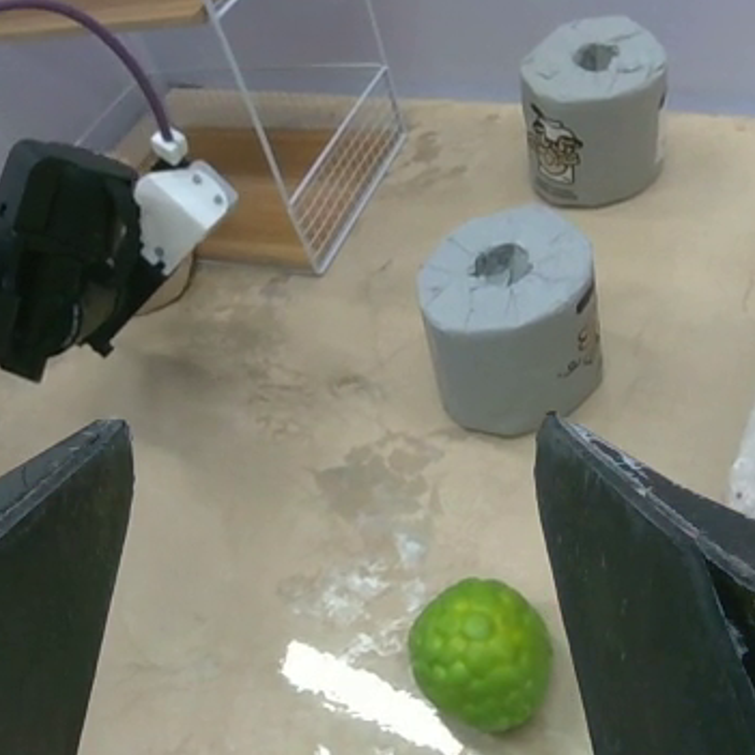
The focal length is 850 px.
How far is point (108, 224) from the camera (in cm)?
50.4
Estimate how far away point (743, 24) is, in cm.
66.8
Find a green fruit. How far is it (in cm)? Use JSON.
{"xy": [480, 652], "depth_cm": 41.4}
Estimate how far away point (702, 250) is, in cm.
62.6
